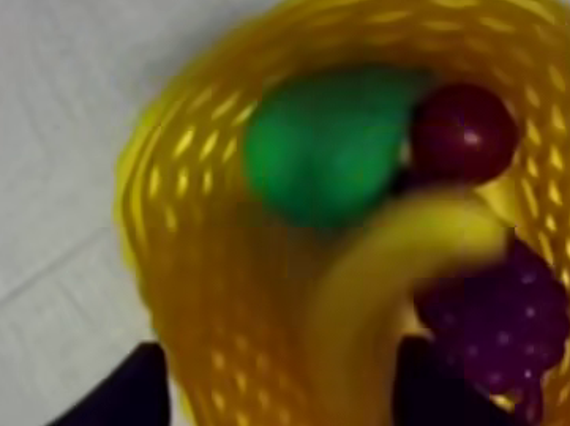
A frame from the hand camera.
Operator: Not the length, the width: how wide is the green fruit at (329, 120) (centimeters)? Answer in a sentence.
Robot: The width of the green fruit at (329, 120) is 6.1 cm.
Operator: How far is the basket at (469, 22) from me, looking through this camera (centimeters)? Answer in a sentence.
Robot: The z-distance from the camera to the basket at (469, 22) is 21.9 cm.
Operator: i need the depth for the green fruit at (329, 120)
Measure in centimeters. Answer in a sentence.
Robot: In this image, the depth of the green fruit at (329, 120) is roughly 24.4 cm.
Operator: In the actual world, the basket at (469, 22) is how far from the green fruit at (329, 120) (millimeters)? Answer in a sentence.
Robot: The actual distance between the basket at (469, 22) and the green fruit at (329, 120) is close to 68 mm.
